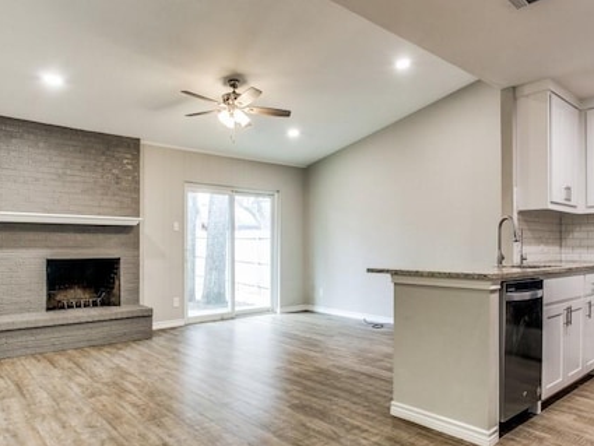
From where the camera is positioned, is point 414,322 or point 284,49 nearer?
point 414,322

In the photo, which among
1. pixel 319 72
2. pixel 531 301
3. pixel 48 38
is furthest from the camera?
pixel 319 72

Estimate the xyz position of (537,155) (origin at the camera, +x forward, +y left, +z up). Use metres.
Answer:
(3.72, -2.13, 0.59)

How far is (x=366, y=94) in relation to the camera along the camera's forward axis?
209 inches

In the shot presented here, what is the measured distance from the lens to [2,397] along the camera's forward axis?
3.63m

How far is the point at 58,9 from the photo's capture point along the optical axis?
11.4ft

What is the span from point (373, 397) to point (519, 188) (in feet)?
7.41

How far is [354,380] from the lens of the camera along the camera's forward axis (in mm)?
3693

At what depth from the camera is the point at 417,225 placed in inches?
235

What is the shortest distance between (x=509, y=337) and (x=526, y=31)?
2040mm

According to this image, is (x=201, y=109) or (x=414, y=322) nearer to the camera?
(x=414, y=322)

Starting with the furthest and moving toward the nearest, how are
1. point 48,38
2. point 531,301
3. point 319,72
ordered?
1. point 319,72
2. point 48,38
3. point 531,301

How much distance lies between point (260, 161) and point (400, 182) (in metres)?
2.50

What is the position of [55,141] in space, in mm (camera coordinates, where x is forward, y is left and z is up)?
(5875, 2913, 972)

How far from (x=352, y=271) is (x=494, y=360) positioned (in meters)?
4.65

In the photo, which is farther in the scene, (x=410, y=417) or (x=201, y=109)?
(x=201, y=109)

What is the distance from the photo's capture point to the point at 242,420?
293cm

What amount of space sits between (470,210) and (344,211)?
238cm

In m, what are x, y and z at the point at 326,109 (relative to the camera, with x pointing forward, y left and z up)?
(5.67, -0.39, 1.42)

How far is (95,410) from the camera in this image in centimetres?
325

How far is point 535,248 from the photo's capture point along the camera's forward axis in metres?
4.04

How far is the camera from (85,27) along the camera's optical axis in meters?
3.72

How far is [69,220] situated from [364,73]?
3897 mm
